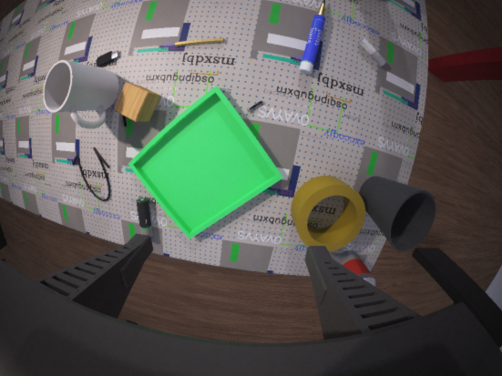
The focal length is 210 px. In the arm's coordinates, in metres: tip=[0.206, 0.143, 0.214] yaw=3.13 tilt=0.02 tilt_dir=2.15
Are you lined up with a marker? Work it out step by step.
Marker: at (313, 40)
Going straight down, the gripper lands at: (243, 163)
Error right in the picture ~ 0.087 m
Error up in the picture ~ 0.184 m
Picture right, in the arm's axes = (cos(yaw), sin(yaw)) = (cos(3.13), sin(3.13)) = (-1.000, 0.012)
Picture up, in the arm's axes = (-sin(yaw), cos(yaw)) = (-0.012, -1.000)
Move = error right * picture right + error up * picture up = 0.087 * (-1.000, 0.012) + 0.184 * (-0.012, -1.000) = (-0.089, -0.183) m
New position = tip + move = (0.206, 0.143) + (-0.089, -0.183) = (0.117, -0.040) m
Length of the move = sqrt((-0.089)**2 + (-0.183)**2) = 0.203 m
Lined up (within 0.02 m)? 0.203 >= 0.02, so no
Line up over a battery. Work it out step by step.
Battery: at (144, 217)
Going straight down, the gripper lands at: (243, 163)
Error right in the picture ~ -0.158 m
Error up in the picture ~ -0.088 m
Picture right, in the arm's axes = (cos(yaw), sin(yaw)) = (cos(3.13), sin(3.13)) = (-1.000, 0.012)
Picture up, in the arm's axes = (-sin(yaw), cos(yaw)) = (-0.012, -1.000)
Move = error right * picture right + error up * picture up = -0.158 * (-1.000, 0.012) + (-0.088) * (-0.012, -1.000) = (0.159, 0.086) m
New position = tip + move = (0.206, 0.143) + (0.159, 0.086) = (0.365, 0.229) m
Length of the move = sqrt(0.159**2 + 0.086**2) = 0.181 m
Lined up to begin with (within 0.02 m)? 0.181 >= 0.02, so no
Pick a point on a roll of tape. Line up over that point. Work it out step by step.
Roll of tape: at (341, 226)
Going straight down, the gripper lands at: (243, 163)
Error right in the picture ~ 0.159 m
Error up in the picture ~ -0.087 m
Picture right, in the arm's axes = (cos(yaw), sin(yaw)) = (cos(3.13), sin(3.13)) = (-1.000, 0.012)
Picture up, in the arm's axes = (-sin(yaw), cos(yaw)) = (-0.012, -1.000)
Move = error right * picture right + error up * picture up = 0.159 * (-1.000, 0.012) + (-0.087) * (-0.012, -1.000) = (-0.158, 0.089) m
New position = tip + move = (0.206, 0.143) + (-0.158, 0.089) = (0.048, 0.232) m
Length of the move = sqrt((-0.158)**2 + 0.089**2) = 0.181 m
Lined up to begin with (within 0.02 m)? 0.181 >= 0.02, so no
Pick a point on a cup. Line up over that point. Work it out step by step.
Cup: at (408, 217)
Going straight down, the gripper lands at: (243, 163)
Error right in the picture ~ 0.253 m
Error up in the picture ~ -0.048 m
Picture right, in the arm's axes = (cos(yaw), sin(yaw)) = (cos(3.13), sin(3.13)) = (-1.000, 0.012)
Picture up, in the arm's axes = (-sin(yaw), cos(yaw)) = (-0.012, -1.000)
Move = error right * picture right + error up * picture up = 0.253 * (-1.000, 0.012) + (-0.048) * (-0.012, -1.000) = (-0.252, 0.051) m
New position = tip + move = (0.206, 0.143) + (-0.252, 0.051) = (-0.046, 0.194) m
Length of the move = sqrt((-0.252)**2 + 0.051**2) = 0.257 m
Lined up to begin with (within 0.02 m)? 0.257 >= 0.02, so no
